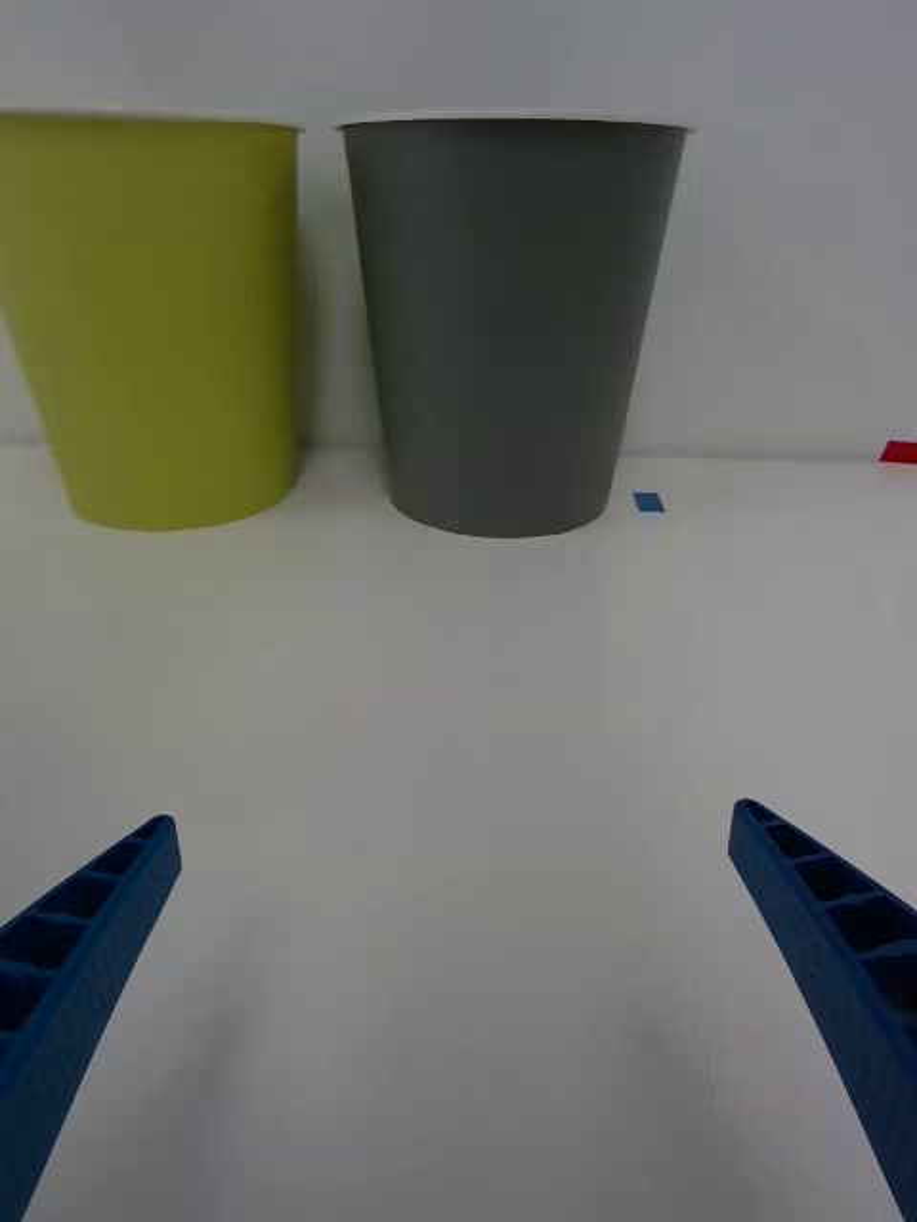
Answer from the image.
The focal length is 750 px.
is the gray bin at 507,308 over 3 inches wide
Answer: yes
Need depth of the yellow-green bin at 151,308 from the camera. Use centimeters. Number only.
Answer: 41
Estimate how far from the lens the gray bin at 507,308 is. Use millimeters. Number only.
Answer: 401
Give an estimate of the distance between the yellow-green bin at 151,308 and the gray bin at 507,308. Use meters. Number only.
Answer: 0.20
